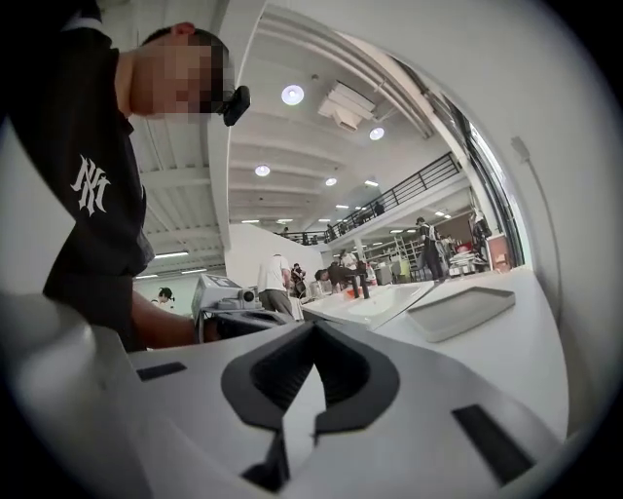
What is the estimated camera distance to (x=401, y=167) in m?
4.522

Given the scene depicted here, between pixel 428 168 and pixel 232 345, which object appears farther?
pixel 428 168

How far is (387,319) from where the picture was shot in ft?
1.937

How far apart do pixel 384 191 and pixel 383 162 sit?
116.5 centimetres

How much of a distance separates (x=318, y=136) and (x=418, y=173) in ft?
12.032

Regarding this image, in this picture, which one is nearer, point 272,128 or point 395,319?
point 395,319

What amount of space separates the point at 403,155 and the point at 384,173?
99.3 cm

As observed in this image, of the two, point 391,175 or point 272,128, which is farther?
point 391,175

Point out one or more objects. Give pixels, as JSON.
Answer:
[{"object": "tray", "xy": [462, 310]}]

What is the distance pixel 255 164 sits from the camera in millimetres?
4390

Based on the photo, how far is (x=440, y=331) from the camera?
0.307 m

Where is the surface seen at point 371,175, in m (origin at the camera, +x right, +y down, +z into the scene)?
(2.315, -3.004, 5.340)

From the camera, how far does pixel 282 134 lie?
3.817m

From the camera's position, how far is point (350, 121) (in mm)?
3502

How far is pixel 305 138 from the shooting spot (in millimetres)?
4186

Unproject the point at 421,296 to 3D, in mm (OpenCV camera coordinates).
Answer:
(641, 277, 735)

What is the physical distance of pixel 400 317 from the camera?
554 millimetres

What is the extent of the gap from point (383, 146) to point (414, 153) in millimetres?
1226
